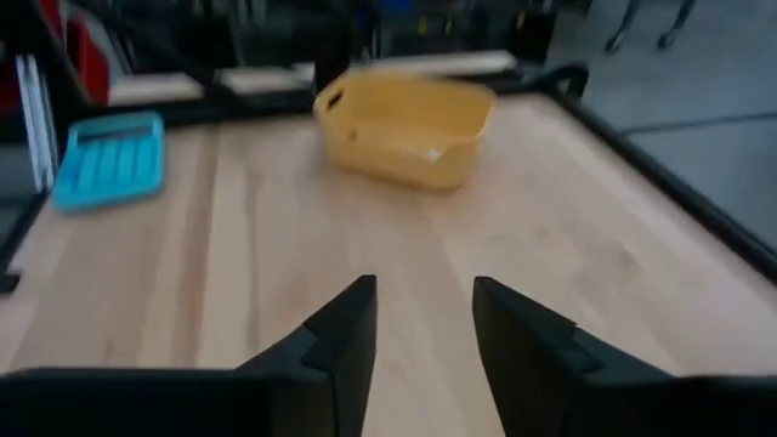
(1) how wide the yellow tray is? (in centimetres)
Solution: 20.7
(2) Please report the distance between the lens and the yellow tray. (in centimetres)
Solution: 54.3
